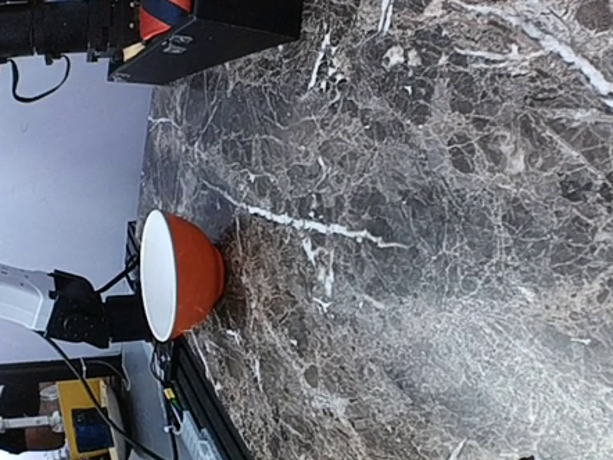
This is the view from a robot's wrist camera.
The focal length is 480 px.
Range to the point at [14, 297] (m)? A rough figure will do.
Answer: 0.47 m or so.
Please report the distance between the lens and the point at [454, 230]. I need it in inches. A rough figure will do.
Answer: Depth: 8 in.
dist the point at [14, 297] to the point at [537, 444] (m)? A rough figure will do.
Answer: Looks like 0.53 m.
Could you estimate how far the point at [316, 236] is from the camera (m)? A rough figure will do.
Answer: Around 0.30 m.
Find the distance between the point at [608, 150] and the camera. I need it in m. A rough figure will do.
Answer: Maybe 0.14 m.
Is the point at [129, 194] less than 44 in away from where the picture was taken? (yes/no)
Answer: Yes
